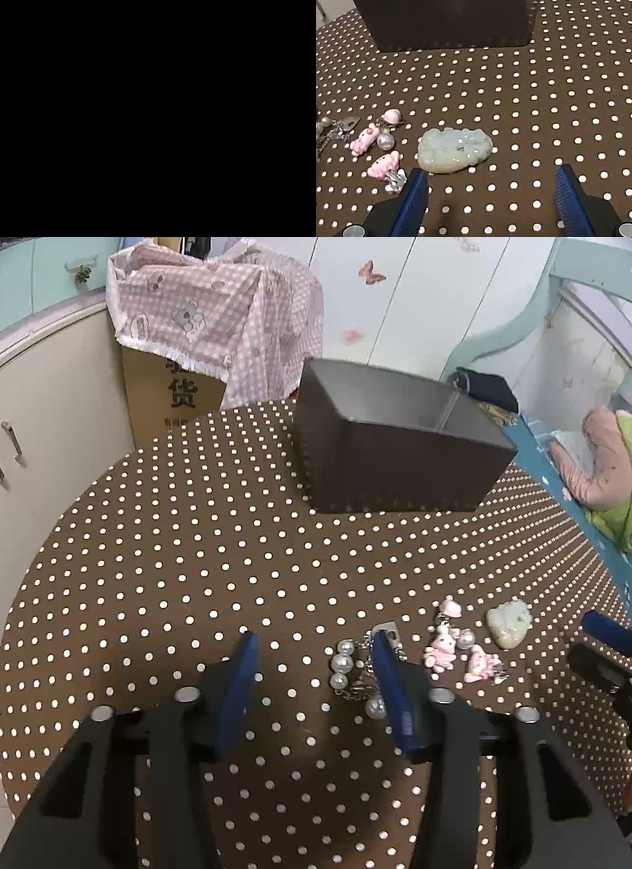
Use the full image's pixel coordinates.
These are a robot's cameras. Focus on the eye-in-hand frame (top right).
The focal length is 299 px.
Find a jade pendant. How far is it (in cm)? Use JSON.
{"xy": [456, 151], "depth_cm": 16.4}
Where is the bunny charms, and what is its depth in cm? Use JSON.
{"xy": [384, 166], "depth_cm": 17.0}
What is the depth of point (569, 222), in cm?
9.6
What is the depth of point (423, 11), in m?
0.22
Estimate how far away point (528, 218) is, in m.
0.14
